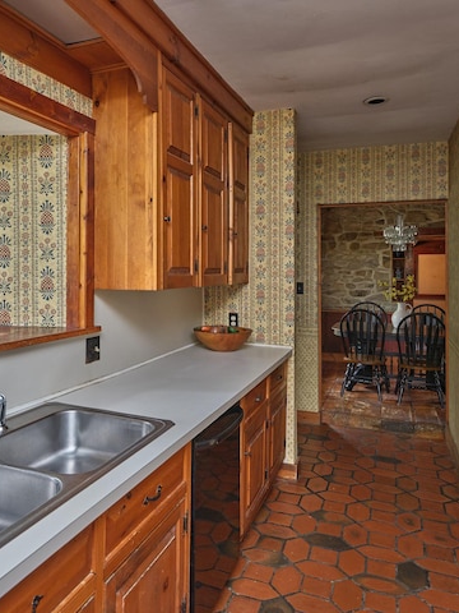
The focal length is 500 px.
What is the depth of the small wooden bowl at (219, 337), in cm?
320.9
